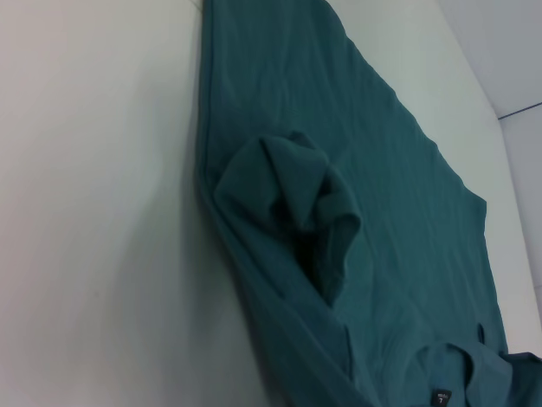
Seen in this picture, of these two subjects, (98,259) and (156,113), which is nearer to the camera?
(98,259)

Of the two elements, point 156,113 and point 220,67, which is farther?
point 220,67

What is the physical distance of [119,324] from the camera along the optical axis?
0.192m

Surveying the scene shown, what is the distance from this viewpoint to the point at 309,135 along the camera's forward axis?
361 mm

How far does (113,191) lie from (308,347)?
0.107 m

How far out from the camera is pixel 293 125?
0.345 metres

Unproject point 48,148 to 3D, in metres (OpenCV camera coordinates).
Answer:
(-0.079, -0.020, 0.189)

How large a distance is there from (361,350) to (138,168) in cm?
18.8

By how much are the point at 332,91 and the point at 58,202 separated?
0.274m

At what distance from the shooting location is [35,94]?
191mm

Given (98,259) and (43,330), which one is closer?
(43,330)

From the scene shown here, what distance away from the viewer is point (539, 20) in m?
0.915

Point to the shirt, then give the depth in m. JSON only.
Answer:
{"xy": [384, 212], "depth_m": 0.433}

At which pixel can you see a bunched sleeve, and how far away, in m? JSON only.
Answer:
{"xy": [293, 190], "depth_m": 0.221}

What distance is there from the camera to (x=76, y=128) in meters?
0.202

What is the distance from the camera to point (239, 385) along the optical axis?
0.762 feet

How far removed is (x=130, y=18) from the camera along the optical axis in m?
0.246

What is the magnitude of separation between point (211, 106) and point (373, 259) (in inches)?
7.12

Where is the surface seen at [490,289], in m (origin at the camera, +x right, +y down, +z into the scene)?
(0.256, 0.101, 0.623)
